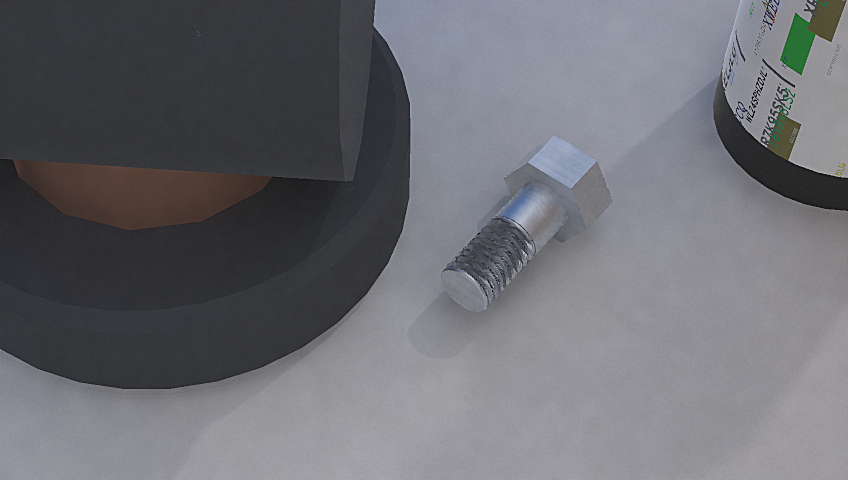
In this image, the depth of the bolt @ <534, 215> is roughly 37.7 cm.
As the crow flies, point <719, 59> to the bolt @ <534, 215> is 10.3 cm.
From the viewpoint of this photo, point <758, 410> is 36.5 cm away.
From the viewpoint of this photo, point <719, 59> is 44.0 cm away.
The camera's distance to point <203, 175> comes out to 34.2 cm.
The direct distance between point <237, 269> and point <758, 410> works out to 14.1 cm.
The camera is separated from point <18, 364> by 36.8 cm.
